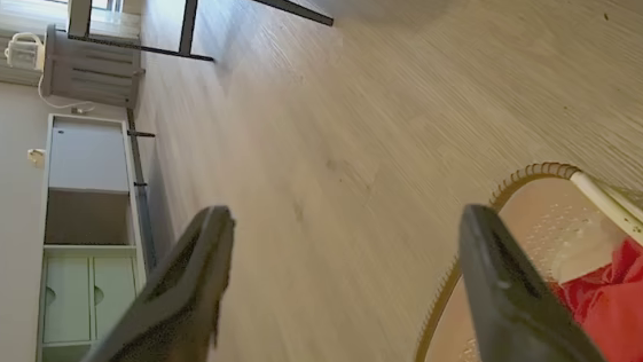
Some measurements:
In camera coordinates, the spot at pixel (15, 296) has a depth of 2.28 m.
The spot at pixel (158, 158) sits 2.82 m from the camera.
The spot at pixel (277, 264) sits 1.32 m from the camera.
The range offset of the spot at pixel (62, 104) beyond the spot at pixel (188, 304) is 3.06 m.
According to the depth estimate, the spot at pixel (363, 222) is 0.96 m from the camera.
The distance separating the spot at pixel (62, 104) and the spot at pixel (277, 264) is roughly 2.35 m.
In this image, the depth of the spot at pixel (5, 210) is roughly 2.60 m.
